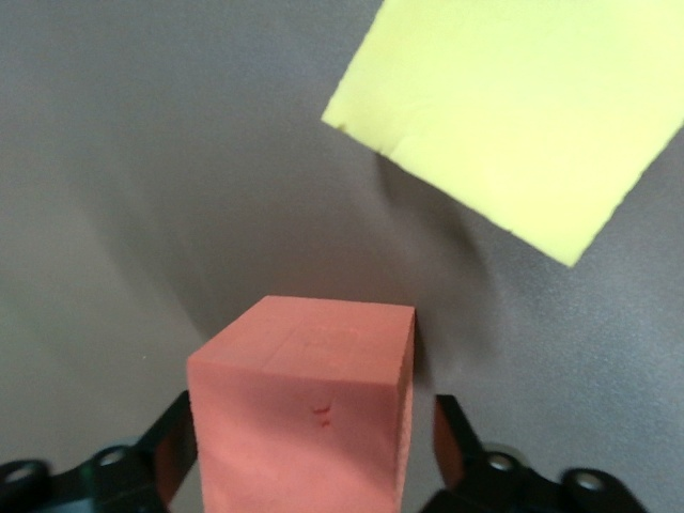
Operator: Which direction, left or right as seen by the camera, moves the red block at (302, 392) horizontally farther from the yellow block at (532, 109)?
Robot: Left
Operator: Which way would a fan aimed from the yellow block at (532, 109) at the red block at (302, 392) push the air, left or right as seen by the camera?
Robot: Left
